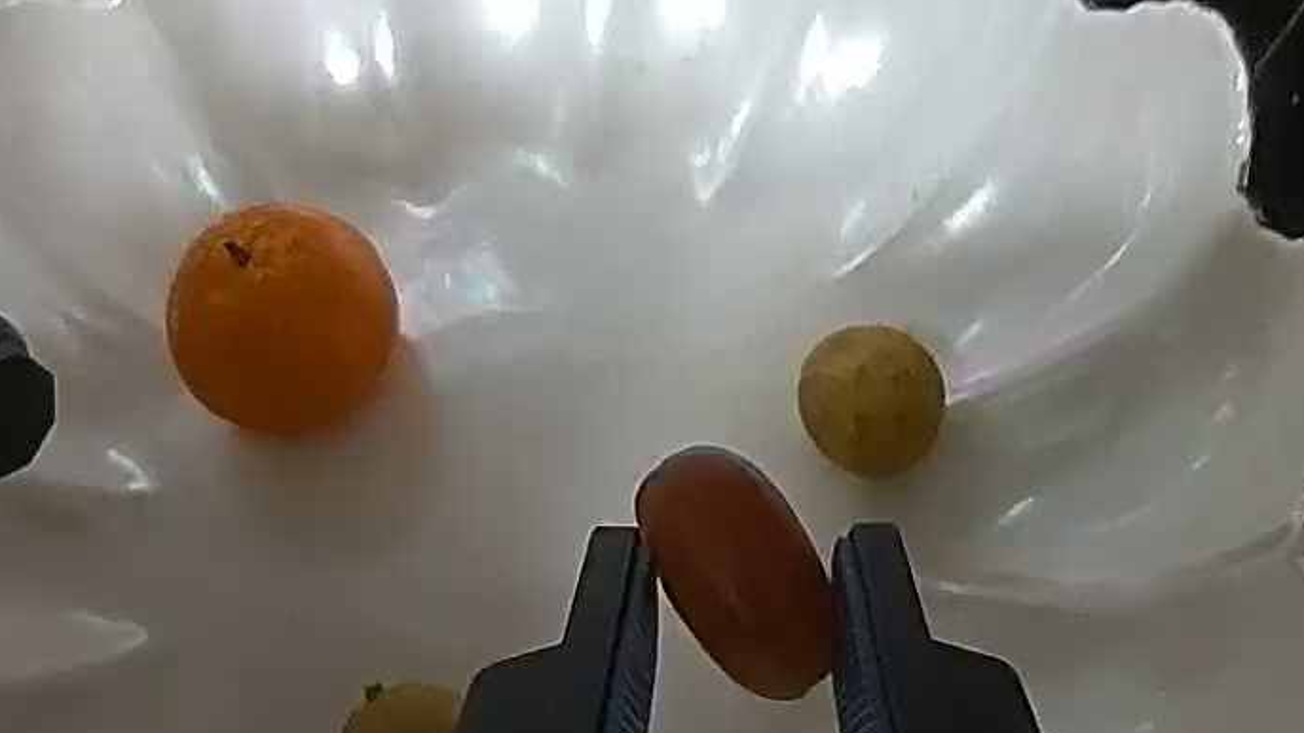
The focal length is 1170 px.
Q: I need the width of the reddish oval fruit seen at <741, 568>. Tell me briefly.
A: I'd put it at 1.6 cm.
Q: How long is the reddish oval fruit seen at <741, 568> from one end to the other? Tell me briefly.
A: 3.0 cm, roughly.
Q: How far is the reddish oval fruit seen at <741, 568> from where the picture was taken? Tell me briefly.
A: 11.8 cm or so.
